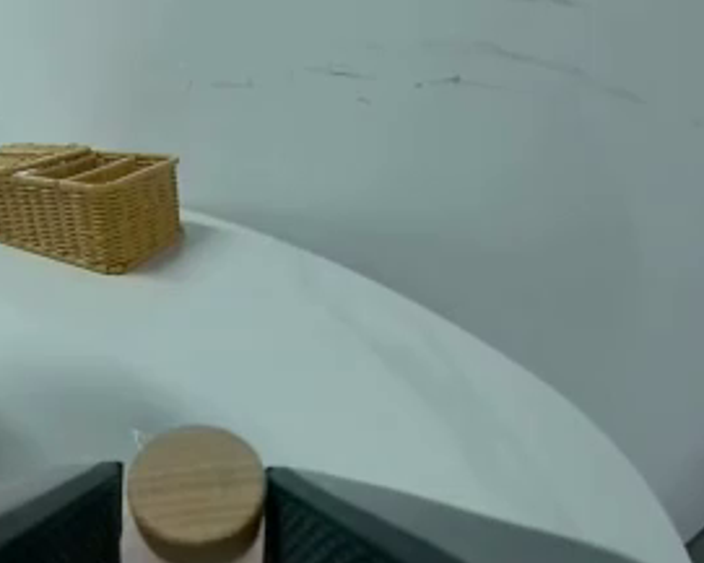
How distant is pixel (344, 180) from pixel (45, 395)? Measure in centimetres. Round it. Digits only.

38

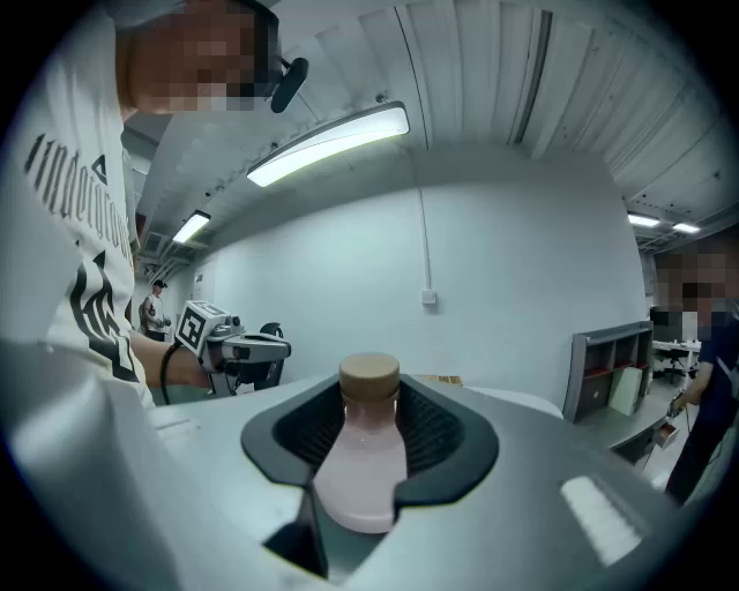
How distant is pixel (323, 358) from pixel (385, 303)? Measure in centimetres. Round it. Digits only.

72

